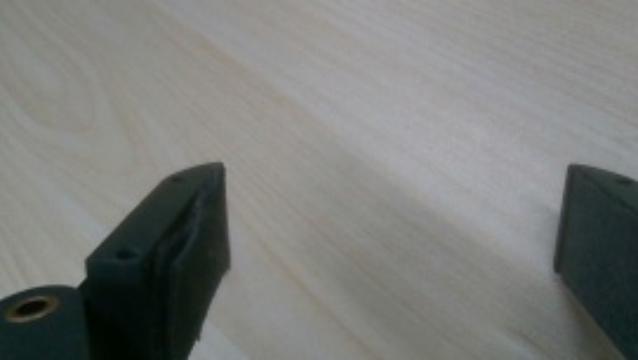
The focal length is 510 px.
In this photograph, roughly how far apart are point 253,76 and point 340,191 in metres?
0.052

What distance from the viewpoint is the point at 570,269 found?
0.330ft

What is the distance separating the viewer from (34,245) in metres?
0.170

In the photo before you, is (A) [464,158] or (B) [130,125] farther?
(B) [130,125]

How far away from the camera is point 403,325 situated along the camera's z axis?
118mm

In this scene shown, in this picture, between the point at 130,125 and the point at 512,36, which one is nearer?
the point at 512,36

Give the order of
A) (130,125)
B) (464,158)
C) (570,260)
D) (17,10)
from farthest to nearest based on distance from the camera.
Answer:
(17,10), (130,125), (464,158), (570,260)

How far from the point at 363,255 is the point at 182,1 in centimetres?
12.1

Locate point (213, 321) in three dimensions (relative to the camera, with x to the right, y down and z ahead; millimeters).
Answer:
(-27, 37, 136)

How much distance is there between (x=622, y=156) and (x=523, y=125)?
0.023 metres

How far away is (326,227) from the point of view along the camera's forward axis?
0.134 meters

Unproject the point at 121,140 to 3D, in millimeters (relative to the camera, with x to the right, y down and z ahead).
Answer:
(-66, -14, 174)

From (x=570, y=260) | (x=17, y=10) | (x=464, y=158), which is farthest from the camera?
(x=17, y=10)

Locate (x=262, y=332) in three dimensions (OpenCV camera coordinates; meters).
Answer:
(-0.014, 0.038, 0.130)

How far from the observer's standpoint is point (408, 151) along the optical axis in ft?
0.435

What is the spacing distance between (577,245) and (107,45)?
0.177 metres

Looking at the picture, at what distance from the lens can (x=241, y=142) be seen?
6.06 inches

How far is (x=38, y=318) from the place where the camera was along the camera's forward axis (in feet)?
0.210

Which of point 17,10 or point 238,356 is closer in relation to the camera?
point 238,356

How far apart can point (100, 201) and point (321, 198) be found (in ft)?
0.250

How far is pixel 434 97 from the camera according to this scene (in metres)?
0.135

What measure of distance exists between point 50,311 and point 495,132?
102mm

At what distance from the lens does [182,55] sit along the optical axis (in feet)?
0.582
